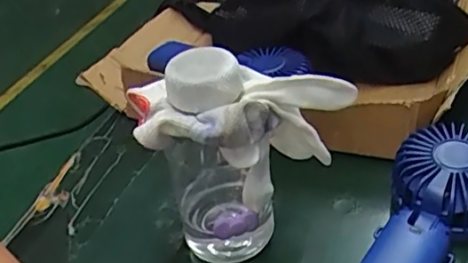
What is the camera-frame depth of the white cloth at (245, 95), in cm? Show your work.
Edge pixels: (126, 92), (318, 135)
Actual size across the line of sight: about 12.0 cm
Size in pixels = sqrt((318 - 126)^2 + (135 - 92)^2) = 197 px
Focal length: about 560 px
Depth = focal length * actual size / size in pixels = 560 * 12.0 / 197 = 34.1 cm
